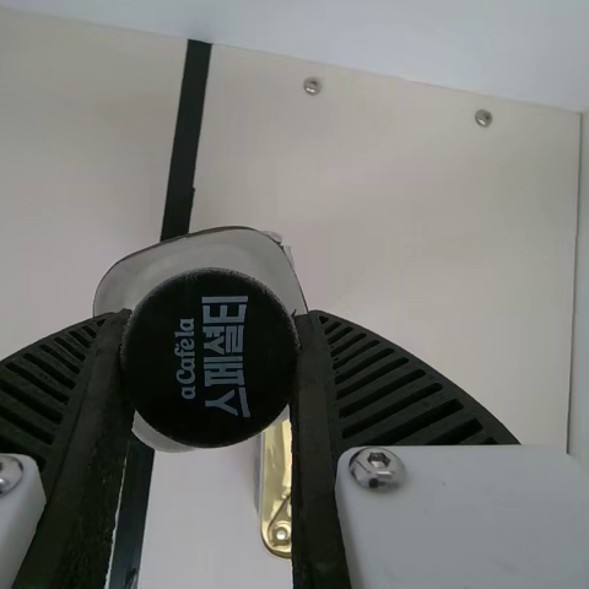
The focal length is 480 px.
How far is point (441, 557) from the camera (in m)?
0.052
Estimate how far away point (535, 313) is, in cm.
36.6
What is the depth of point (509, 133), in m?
0.380
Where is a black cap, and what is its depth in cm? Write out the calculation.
Position in the image: (211, 344)
Edge pixels: (209, 269), (209, 446)
Span in pixels = 446 − 269 = 177 px
Physical span ≈ 3.7 cm
Depth = focal length × physical span ÷ span in pixels = 480 × 3.7 ÷ 177 = 10.0 cm
